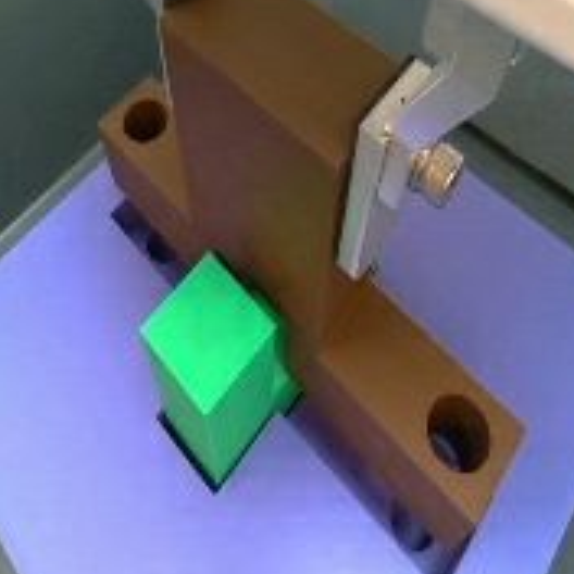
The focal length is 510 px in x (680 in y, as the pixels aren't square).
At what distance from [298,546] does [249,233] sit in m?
0.086

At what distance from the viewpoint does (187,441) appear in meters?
0.193

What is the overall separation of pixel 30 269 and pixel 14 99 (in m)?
0.101

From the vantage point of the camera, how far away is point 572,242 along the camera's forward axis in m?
0.306

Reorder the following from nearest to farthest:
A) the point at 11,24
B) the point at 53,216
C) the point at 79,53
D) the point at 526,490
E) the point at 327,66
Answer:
the point at 327,66 → the point at 526,490 → the point at 53,216 → the point at 11,24 → the point at 79,53

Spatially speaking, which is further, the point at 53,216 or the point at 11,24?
the point at 11,24

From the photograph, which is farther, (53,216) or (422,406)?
(53,216)

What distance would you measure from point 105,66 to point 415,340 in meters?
0.243

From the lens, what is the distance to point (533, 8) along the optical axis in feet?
0.218

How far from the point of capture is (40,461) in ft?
0.622

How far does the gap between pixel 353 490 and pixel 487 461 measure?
6.4 centimetres

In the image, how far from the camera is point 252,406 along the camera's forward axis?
179 mm

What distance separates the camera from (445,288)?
0.227m

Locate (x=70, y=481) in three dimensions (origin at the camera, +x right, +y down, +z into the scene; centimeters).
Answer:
(-8.2, 5.5, 18.7)

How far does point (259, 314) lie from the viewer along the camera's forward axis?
0.519 ft

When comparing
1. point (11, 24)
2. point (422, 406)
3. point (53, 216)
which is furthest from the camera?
point (11, 24)

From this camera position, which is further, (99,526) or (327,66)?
(99,526)

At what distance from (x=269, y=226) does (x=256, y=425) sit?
0.071m

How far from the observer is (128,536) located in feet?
0.594

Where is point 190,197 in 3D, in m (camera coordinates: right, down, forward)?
(-0.034, -0.024, 0.179)

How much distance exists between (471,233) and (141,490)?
0.166 meters

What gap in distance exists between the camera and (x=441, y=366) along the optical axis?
17.4cm

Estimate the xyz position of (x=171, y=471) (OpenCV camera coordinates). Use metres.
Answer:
(-0.044, 0.052, 0.191)
